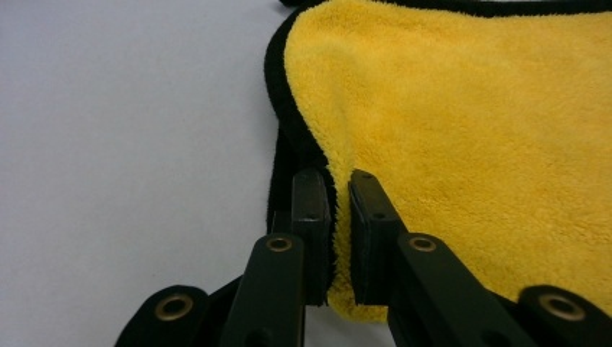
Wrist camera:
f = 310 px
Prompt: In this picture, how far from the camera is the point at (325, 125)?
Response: 10.9 cm

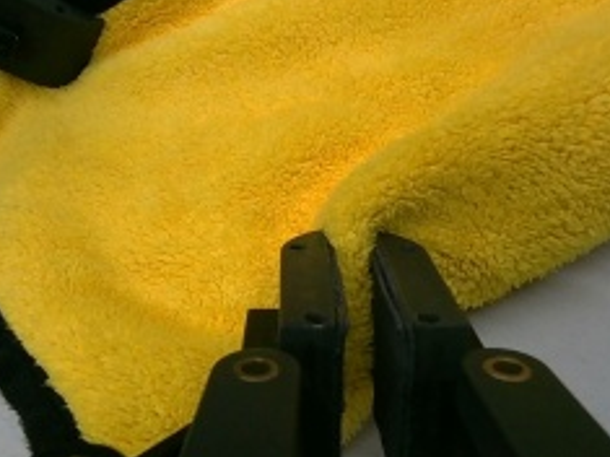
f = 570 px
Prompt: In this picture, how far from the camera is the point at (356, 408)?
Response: 9.0 cm

